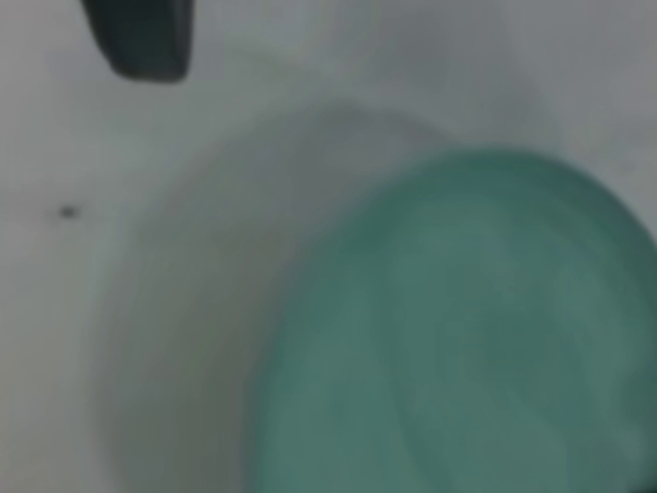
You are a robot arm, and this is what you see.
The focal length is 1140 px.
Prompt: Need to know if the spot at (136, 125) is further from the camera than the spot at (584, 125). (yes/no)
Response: No

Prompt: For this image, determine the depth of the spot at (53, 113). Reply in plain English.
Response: It's roughly 38.3cm from the lens.

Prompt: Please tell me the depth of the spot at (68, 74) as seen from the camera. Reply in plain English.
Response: 38.1cm or so.

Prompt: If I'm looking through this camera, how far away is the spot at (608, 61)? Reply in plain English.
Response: Somewhere near 49.2cm.

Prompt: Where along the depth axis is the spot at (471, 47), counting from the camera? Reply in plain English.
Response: Looks like 45.5cm.

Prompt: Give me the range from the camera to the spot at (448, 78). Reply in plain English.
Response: Approximately 45.4cm.

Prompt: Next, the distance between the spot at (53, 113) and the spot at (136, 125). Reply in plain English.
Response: About 2.8cm, straight-line.

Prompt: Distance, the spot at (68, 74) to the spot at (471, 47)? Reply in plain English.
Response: That's roughly 16.0cm.

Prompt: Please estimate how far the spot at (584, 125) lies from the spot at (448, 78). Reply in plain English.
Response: Around 7.8cm, point to point.

